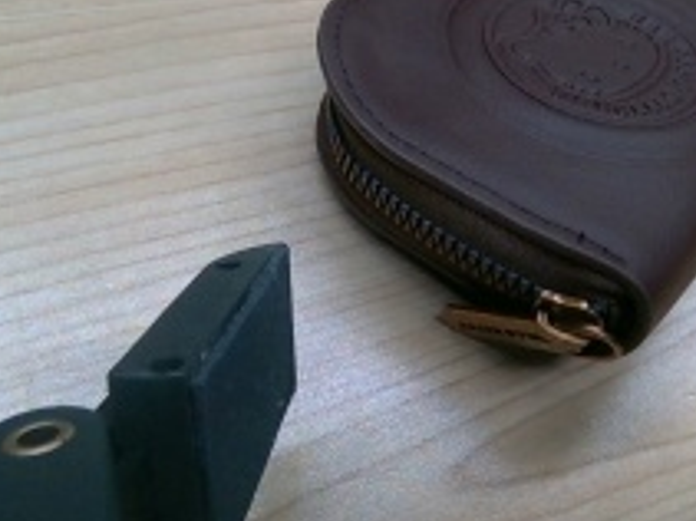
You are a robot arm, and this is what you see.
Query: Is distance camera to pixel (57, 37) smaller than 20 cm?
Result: Yes
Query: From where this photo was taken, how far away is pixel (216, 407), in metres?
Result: 0.073 m
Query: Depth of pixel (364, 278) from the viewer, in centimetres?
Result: 14.1 cm
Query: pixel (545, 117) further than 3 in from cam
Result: Yes
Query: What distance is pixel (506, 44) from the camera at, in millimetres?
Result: 137 mm
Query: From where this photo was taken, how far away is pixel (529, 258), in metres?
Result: 0.112 m
